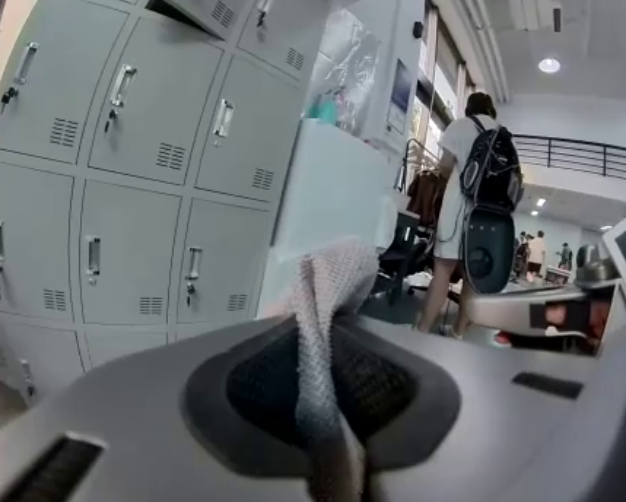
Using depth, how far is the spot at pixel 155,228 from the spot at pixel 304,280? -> approximately 579 mm
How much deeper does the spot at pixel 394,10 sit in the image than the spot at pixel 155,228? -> approximately 777 mm
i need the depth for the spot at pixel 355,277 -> approximately 109 mm
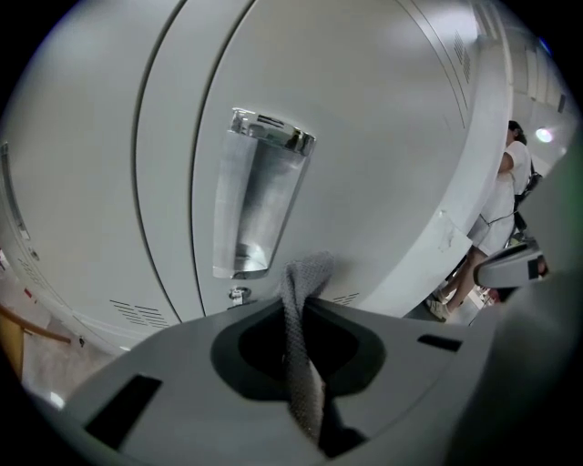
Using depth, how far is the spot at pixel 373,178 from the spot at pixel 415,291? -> approximately 232 mm
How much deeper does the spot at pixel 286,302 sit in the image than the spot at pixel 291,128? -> approximately 36 mm
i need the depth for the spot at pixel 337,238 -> approximately 108 mm
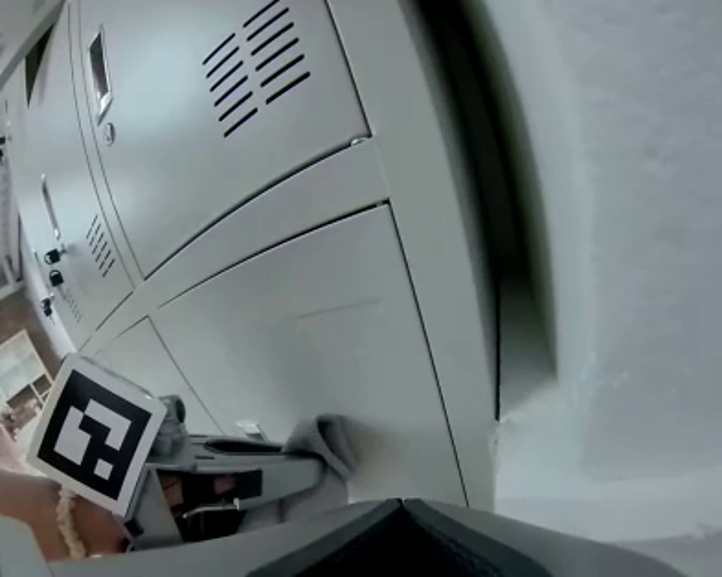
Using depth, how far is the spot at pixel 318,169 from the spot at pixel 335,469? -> approximately 212 mm
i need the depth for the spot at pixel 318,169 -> approximately 146 mm
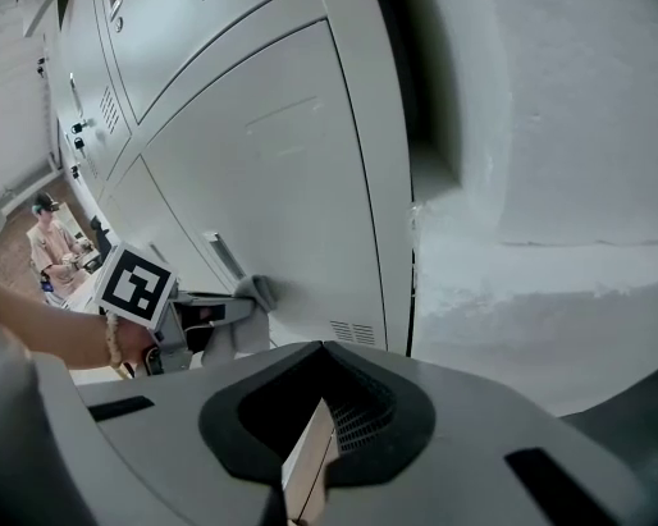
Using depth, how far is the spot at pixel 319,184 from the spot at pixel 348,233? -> approximately 52 mm
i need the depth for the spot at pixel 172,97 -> approximately 118 mm
